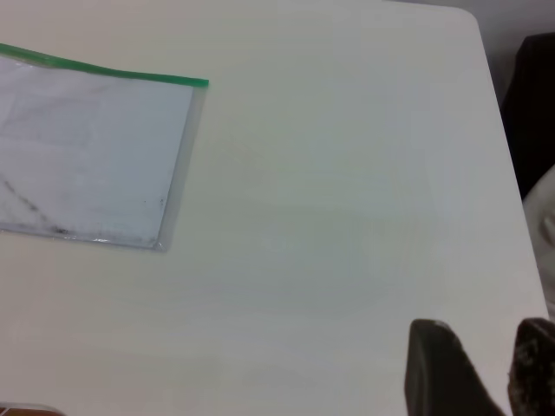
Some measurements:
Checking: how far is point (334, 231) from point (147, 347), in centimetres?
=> About 21.4 cm.
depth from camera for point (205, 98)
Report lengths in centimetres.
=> About 62.9 cm.
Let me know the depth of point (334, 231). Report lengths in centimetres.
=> About 54.3 cm.
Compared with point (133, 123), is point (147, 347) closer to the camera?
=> Yes.
